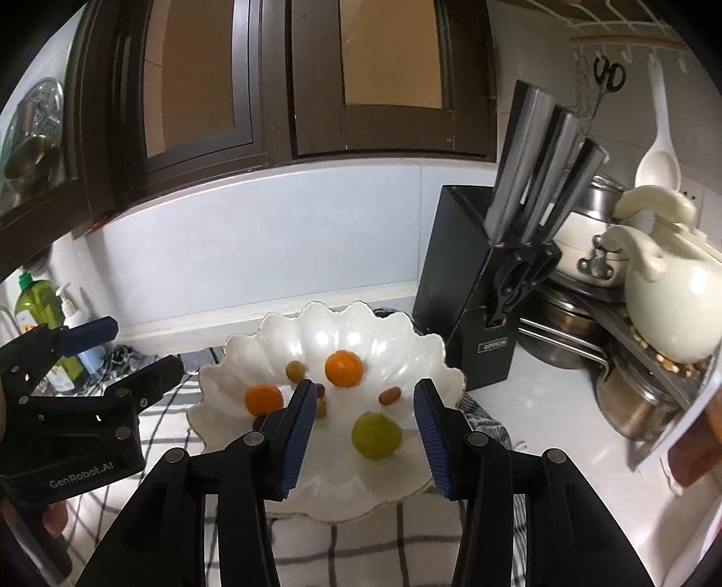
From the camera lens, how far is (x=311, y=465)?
0.25 meters

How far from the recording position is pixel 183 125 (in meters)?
0.35

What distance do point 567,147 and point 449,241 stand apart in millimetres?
160

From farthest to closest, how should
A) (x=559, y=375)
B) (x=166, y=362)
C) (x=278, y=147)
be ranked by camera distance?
1. (x=278, y=147)
2. (x=559, y=375)
3. (x=166, y=362)

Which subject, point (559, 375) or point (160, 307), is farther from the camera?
point (160, 307)

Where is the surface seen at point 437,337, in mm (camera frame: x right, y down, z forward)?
(82, 31, 311)

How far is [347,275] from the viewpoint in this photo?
424mm

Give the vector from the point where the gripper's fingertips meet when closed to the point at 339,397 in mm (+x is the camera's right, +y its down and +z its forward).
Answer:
(-32, 68, 194)

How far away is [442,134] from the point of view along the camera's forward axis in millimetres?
388

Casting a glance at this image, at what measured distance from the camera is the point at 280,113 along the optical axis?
325 mm

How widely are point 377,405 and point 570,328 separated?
0.899 feet

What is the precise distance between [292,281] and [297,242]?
0.06 meters

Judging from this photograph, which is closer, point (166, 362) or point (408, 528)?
point (166, 362)

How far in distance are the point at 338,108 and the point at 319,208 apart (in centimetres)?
16.8

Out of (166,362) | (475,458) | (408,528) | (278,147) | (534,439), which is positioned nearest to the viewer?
(475,458)

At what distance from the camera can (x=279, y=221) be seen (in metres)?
0.35

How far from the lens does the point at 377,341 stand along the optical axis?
361 millimetres

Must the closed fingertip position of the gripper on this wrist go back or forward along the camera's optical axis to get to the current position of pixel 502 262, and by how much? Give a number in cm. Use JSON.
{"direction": "forward", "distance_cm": 8.8}

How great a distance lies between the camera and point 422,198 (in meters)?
0.38

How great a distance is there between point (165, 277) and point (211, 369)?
0.19 m

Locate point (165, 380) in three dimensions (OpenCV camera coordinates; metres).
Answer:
(-0.108, 0.038, 0.119)

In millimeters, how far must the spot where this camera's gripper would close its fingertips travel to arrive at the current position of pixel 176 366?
108

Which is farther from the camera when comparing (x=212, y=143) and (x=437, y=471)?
(x=212, y=143)

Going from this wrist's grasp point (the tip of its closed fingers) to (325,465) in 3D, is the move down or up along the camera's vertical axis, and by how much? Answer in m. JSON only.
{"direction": "down", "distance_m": 0.120}

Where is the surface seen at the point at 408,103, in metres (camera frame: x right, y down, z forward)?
(0.071, -0.344, 0.364)

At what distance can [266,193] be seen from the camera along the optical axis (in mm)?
330

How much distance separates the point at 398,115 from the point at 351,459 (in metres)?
0.48
